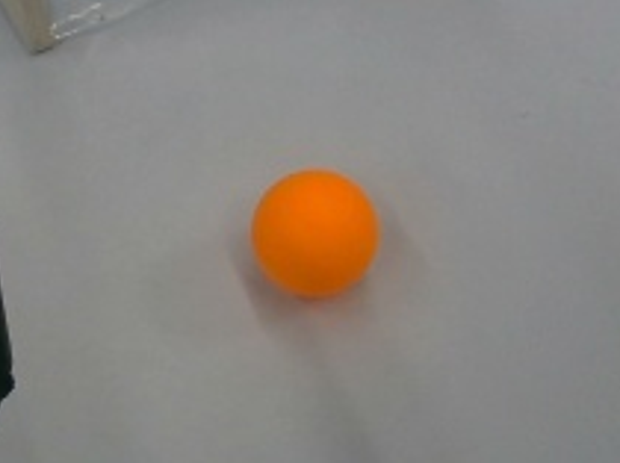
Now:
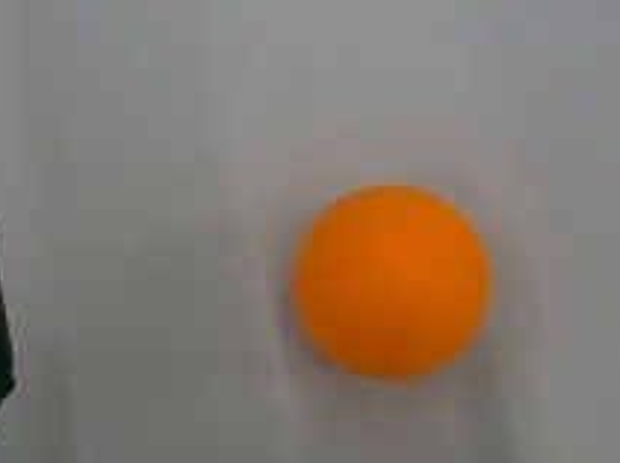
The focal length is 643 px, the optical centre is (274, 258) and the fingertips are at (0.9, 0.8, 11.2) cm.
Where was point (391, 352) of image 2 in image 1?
[322, 270]
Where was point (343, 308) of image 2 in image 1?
[288, 244]
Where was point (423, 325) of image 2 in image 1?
[339, 246]
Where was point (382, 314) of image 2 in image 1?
[312, 241]
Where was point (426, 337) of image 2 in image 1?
[342, 256]
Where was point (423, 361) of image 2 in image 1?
[341, 276]
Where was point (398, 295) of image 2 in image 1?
[319, 227]
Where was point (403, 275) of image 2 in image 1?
[320, 214]
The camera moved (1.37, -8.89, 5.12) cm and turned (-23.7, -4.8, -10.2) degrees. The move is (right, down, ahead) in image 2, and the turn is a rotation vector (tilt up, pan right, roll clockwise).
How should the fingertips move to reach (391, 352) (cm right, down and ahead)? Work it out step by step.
In image 1: (322, 270)
Lens distortion: small
Corrected for the turn = (322, 270) rotated by (23.7, 4.8, 10.2) degrees = (405, 5)
Shift in y = 5 − 352 = -347 px
Pixels from centre = 5 − 258 = -253 px
Depth = (focal length × move down − pixels from centre × move ahead) / shift = (643 × (-8.89) − (-253) × 5.12) / (-347) = (-5716.27 − (-1295.36)) / (-347) = -4420.91 / (-347) = 12.7 cm
Right of the camera = (x − centre x) × depth / focal length = (391 − 274) × 12.7 / 643 = 2.3 cm
Down from the camera = (y − centre y) × depth / focal length = (352 − 258) × 12.7 / 643 = 1.9 cm
Offset = (right, down, depth) − fingertips = (2.3, 1.9, 12.7) − (0.9, 0.8, 11.2) = (1.4, 1.1, 1.5) cm
Between the fingers? maybe
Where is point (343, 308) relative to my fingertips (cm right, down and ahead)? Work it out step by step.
In image 1: (288, 244)
Lens distortion: small
Corrected for the turn = (288, 244) rotated by (23.7, 4.8, 10.2) degrees = (375, -32)
Shift in y = -32 − 308 = -340 px
Pixels from centre = -32 − 258 = -290 px
Depth = (focal length × move down − pixels from centre × move ahead) / shift = (643 × (-8.89) − (-290) × 5.12) / (-340) = (-5716.27 − (-1484.8)) / (-340) = -4231.47 / (-340) = 12.4 cm
Right of the camera = (x − centre x) × depth / focal length = (343 − 274) × 12.4 / 643 = 1.3 cm
Down from the camera = (y − centre y) × depth / focal length = (308 − 258) × 12.4 / 643 = 1.0 cm
Offset = (right, down, depth) − fingertips = (1.3, 1.0, 12.4) − (0.9, 0.8, 11.2) = (0.4, 0.2, 1.2) cm
Between the fingers? maybe
